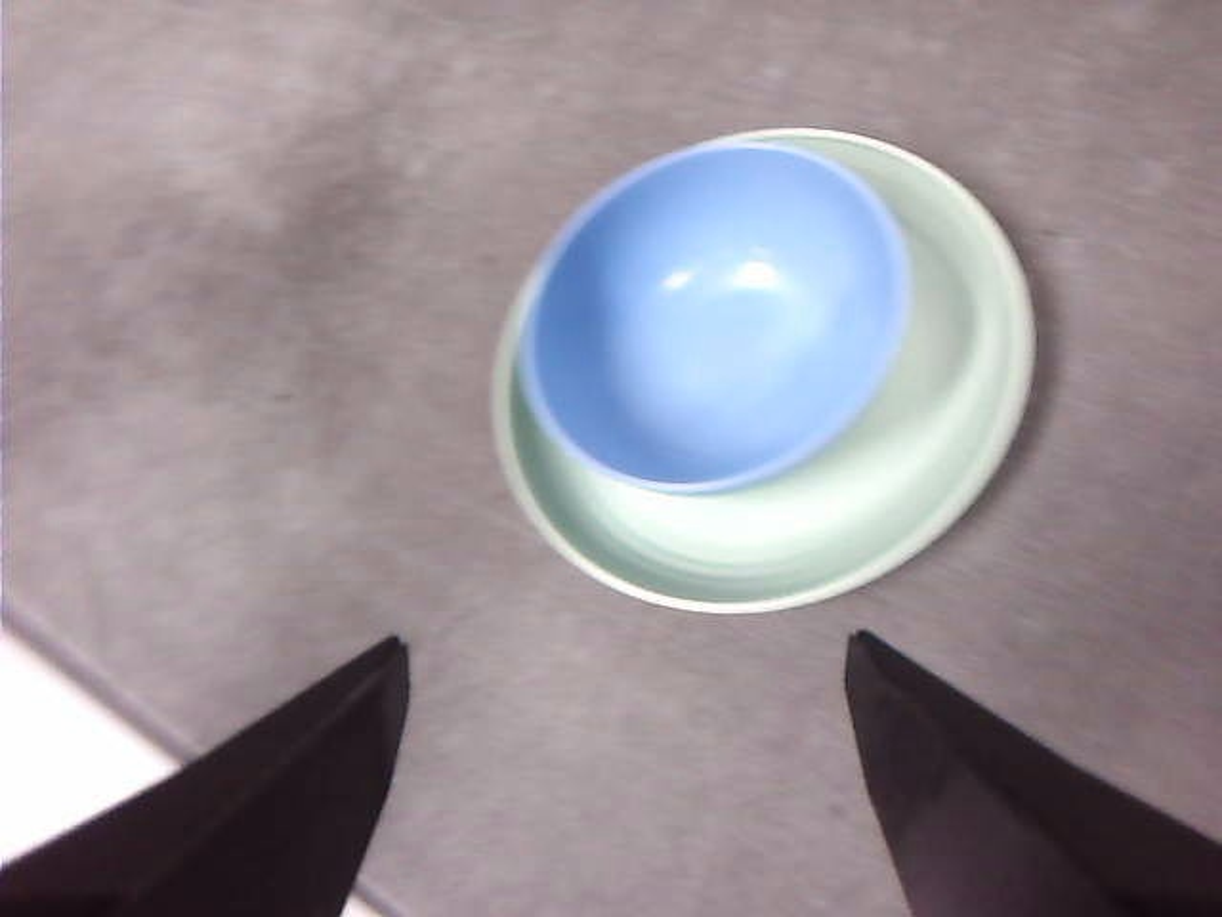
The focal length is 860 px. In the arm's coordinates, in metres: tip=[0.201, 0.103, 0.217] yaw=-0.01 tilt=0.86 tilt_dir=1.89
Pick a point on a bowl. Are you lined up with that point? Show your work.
Bowl: pixel (716, 316)
Going straight down, the gripper lands at: (831, 771)
Gap right in the image: about -0.030 m
Gap up in the image: about 0.184 m
Image right, in the arm's axes = (cos(yaw), sin(yaw)) = (cos(-0.01), sin(-0.01)) = (1.000, -0.010)
Image up, in the arm's axes = (-sin(yaw), cos(yaw)) = (0.010, 1.000)
Move = gap right * image right + gap up * image up = -0.030 * (1.000, -0.010) + 0.184 * (0.010, 1.000) = (-0.028, 0.184) m
Goal = tip + move = (0.201, 0.103) + (-0.028, 0.184) = (0.173, 0.287) m
Distance to move = sqrt((-0.028)^2 + 0.184^2) = 0.186 m
Lined up (within 0.02 m)? 0.186 >= 0.02, so no
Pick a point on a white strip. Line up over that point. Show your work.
White strip: pixel (56, 753)
Going straight down, the gripper lands at: (831, 771)
Gap right in the image: about -0.348 m
Gap up in the image: about 0.014 m
Image right, in the arm's axes = (cos(yaw), sin(yaw)) = (cos(-0.01), sin(-0.01)) = (1.000, -0.010)
Image up, in the arm's axes = (-sin(yaw), cos(yaw)) = (0.010, 1.000)
Move = gap right * image right + gap up * image up = -0.348 * (1.000, -0.010) + 0.014 * (0.010, 1.000) = (-0.348, 0.017) m
Goal = tip + move = (0.201, 0.103) + (-0.348, 0.017) = (-0.147, 0.120) m
Distance to move = sqrt((-0.348)^2 + 0.017^2) = 0.348 m
Lined up before the move (within 0.02 m)? 0.348 >= 0.02, so no
